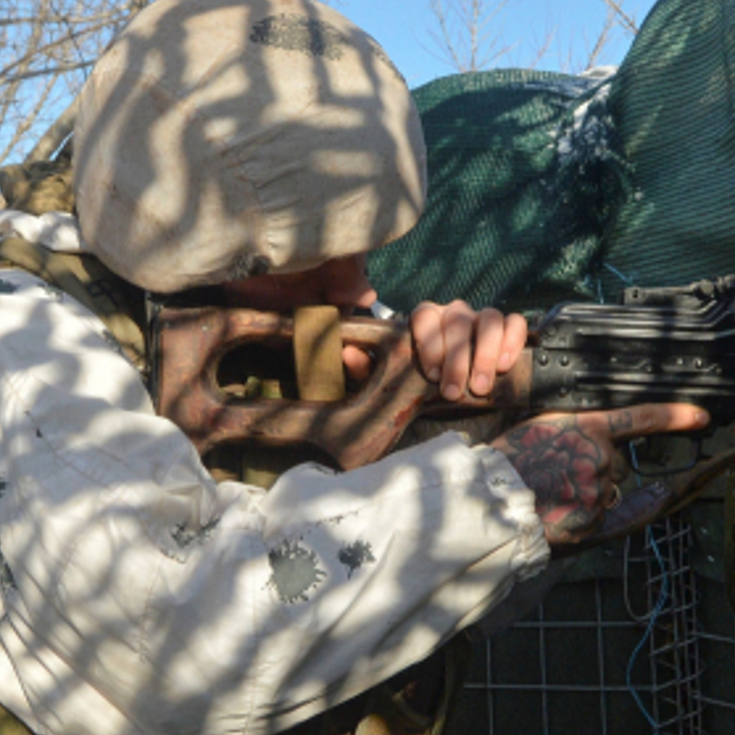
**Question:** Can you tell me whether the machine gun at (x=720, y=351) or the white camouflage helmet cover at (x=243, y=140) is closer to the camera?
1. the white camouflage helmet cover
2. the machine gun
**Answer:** 1

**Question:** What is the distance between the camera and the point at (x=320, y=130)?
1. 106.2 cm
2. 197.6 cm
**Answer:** 1

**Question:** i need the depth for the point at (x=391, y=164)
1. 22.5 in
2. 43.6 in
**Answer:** 2

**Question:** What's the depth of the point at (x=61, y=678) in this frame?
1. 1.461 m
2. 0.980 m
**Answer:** 2

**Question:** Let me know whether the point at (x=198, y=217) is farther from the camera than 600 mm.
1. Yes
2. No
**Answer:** 1

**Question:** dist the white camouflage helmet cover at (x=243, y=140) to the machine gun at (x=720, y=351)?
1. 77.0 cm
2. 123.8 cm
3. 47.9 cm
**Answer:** 3

